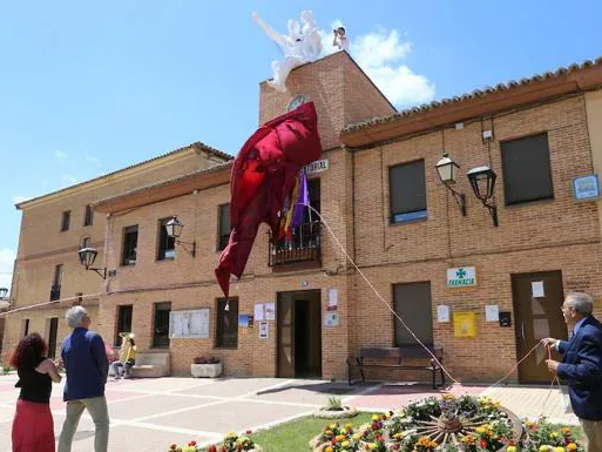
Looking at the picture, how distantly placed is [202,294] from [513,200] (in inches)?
375

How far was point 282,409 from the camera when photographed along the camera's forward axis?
8.82 meters

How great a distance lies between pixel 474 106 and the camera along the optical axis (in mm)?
11031

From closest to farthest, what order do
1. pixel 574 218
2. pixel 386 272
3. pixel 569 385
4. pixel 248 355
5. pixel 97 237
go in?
pixel 569 385 → pixel 574 218 → pixel 386 272 → pixel 248 355 → pixel 97 237

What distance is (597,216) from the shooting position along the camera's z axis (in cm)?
941

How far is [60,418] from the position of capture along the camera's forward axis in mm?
8715

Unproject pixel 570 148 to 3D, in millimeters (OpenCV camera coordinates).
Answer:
(5440, -1562, 9938)

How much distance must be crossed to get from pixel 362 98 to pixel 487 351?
780 centimetres

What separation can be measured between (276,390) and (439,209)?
17.9ft

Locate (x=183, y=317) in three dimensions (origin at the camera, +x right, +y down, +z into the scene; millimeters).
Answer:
(-3680, 2876, 16010)

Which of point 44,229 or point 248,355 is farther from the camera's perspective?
point 44,229

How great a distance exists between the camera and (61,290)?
1032 inches

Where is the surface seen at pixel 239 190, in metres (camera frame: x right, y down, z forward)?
(-1.42, -0.82, 11.83)

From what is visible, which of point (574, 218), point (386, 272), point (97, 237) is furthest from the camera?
point (97, 237)

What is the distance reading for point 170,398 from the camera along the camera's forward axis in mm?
10817

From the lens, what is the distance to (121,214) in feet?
63.7

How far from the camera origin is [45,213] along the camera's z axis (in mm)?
29249

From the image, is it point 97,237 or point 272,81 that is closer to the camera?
point 272,81

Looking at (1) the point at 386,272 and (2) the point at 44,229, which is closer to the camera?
(1) the point at 386,272

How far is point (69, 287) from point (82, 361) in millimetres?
22695

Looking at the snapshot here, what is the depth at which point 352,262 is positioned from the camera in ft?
40.5

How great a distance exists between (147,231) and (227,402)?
9742 mm

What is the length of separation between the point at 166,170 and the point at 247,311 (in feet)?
35.3
